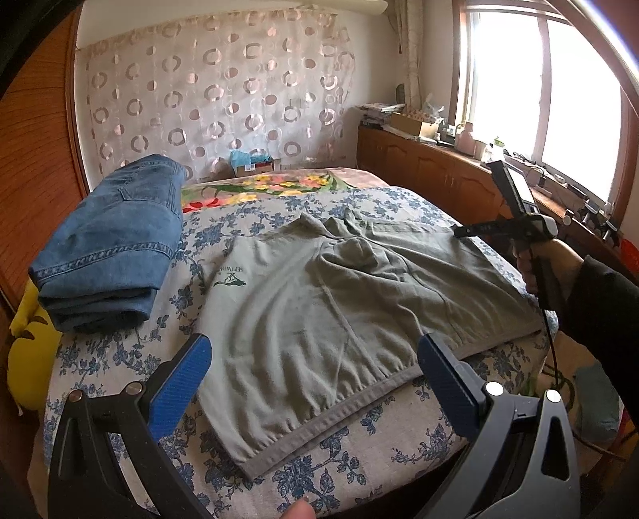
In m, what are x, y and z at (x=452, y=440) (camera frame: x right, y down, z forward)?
(0.108, 0.133, 0.133)

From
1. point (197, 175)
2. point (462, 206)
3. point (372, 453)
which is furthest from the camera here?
point (197, 175)

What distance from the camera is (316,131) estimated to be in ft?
5.911

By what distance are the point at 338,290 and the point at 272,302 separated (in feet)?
0.231

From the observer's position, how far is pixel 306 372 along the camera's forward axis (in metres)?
0.185

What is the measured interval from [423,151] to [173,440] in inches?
69.72

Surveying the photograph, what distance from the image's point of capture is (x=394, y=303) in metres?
0.236

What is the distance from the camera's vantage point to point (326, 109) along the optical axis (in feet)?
5.602

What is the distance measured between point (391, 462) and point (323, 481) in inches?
1.93

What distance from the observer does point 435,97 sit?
1.434 m

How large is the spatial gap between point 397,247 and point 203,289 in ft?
0.817

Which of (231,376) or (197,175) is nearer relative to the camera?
(231,376)

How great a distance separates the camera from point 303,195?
1.513 ft

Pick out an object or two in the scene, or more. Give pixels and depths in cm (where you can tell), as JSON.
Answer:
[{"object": "window", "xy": [531, 88]}, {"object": "pants", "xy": [118, 233], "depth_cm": 19.6}, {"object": "cabinet", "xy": [435, 168], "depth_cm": 135.0}, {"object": "sheet", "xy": [224, 228], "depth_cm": 36.4}]

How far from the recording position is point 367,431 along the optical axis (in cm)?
14.9

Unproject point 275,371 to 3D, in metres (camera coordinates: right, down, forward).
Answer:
(-0.030, 0.083, 0.186)

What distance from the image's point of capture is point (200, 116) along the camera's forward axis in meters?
1.432

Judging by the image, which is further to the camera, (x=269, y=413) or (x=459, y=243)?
(x=459, y=243)
